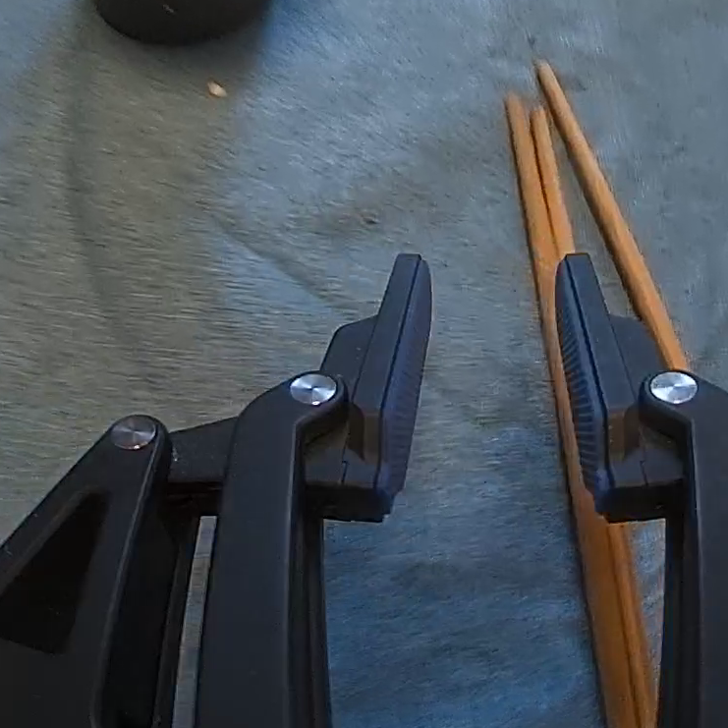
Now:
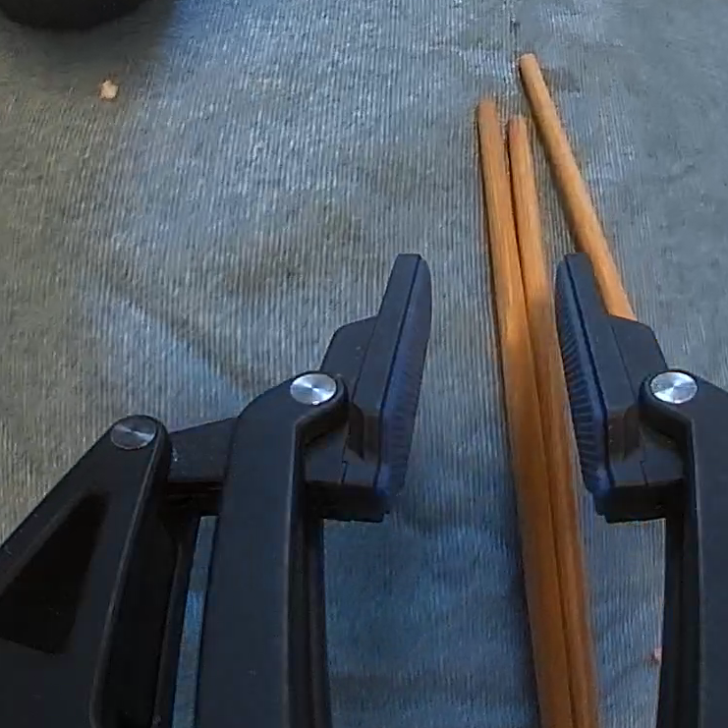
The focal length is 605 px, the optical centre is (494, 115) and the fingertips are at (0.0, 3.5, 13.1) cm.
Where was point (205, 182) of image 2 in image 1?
[301, 155]
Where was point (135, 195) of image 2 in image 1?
[244, 164]
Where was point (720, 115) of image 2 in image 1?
[705, 109]
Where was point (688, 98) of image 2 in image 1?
[676, 97]
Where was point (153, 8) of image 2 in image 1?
[245, 31]
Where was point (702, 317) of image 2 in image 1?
[699, 263]
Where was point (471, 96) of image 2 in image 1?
[500, 94]
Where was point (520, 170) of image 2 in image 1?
[543, 148]
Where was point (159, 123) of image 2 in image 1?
[260, 113]
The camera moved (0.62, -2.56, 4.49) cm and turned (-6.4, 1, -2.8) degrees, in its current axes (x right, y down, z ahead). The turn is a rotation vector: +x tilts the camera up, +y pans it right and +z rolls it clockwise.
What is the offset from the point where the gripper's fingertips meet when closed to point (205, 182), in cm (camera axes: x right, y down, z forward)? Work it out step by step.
Same point in image 1: (301, 155)
Lens distortion: large, but it mostly cancels out here
Without the rotation = (301, 155) rotated by (6.4, -1, 2.8) degrees = (289, 78)
Disparity in y = 78 - 182 = -104 px
Pixels from centre = 78 - 115 = -37 px
Depth = (focal length × move down - pixels from centre × move ahead) / disparity = (605 × (-2.56) - (-37) × 4.49) / (-104) = (-1548.8 - (-166.13)) / (-104) = -1382.67 / (-104) = 13.3 cm
Right of the camera ≈ -6.9 cm
Down from the camera ≈ 1.6 cm
Offset = (right, down, depth) - fingertips = (-6.9, 1.6, 13.3) - (0.0, 3.5, 13.1) = (-6.9, -1.9, 0.2) cm
Between the fingers? no
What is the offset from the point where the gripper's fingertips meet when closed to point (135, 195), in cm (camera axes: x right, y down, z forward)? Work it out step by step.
Same point in image 1: (244, 164)
Lens distortion: large, but it mostly cancels out here
Without the rotation = (244, 164) rotated by (6.4, -1, 2.8) degrees = (232, 84)
Disparity in y = 84 - 195 = -111 px
Pixels from centre = 84 - 115 = -31 px
Depth = (focal length × move down - pixels from centre × move ahead) / disparity = (605 × (-2.56) - (-31) × 4.49) / (-111) = (-1548.8 - (-139.19)) / (-111) = -1409.61 / (-111) = 12.7 cm
Right of the camera ≈ -8.7 cm
Down from the camera ≈ 1.9 cm
Offset = (right, down, depth) - fingertips = (-8.7, 1.9, 12.7) - (0.0, 3.5, 13.1) = (-8.7, -1.6, -0.4) cm
Between the fingers? no
